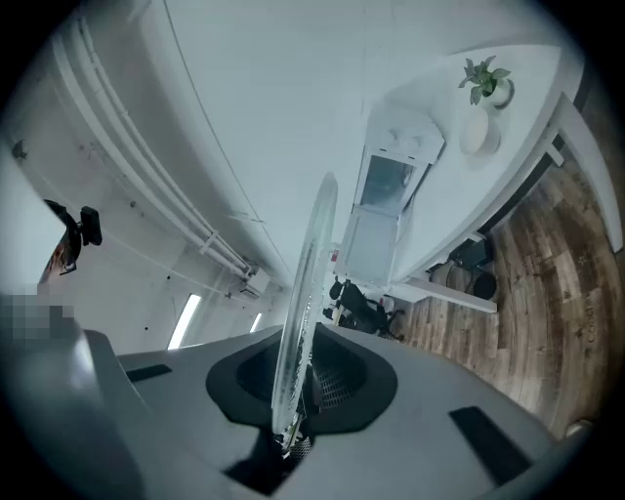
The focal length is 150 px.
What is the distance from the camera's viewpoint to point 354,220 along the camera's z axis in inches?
27.85

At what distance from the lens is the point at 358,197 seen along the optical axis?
0.68 meters

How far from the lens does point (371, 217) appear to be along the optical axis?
70.3cm

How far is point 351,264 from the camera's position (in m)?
0.65

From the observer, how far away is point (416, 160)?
1.373 feet

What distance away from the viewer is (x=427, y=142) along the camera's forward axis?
331 mm

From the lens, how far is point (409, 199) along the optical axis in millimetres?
603

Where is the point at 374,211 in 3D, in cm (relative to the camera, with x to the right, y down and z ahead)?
(32.8, -20.4, 71.0)

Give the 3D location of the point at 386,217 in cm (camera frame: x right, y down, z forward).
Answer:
(38.5, -17.3, 69.3)

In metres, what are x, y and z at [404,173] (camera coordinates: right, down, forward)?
(0.395, -0.327, 0.516)

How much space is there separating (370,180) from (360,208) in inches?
6.30

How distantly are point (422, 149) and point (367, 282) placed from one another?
0.55 meters

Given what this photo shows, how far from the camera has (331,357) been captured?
7.9 centimetres

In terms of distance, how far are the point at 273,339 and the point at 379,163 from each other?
0.67 metres

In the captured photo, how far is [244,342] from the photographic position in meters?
0.07
